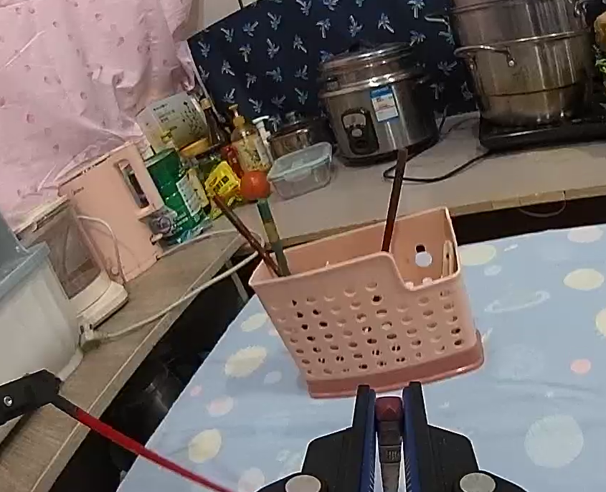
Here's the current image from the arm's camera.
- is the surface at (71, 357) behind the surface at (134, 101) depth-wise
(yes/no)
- no
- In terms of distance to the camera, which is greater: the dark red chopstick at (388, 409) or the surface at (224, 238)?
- the surface at (224, 238)
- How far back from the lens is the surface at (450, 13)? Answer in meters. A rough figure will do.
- 0.78 m
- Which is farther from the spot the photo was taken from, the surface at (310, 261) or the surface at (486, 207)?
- the surface at (486, 207)
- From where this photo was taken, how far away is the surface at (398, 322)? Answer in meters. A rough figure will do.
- 0.38 m
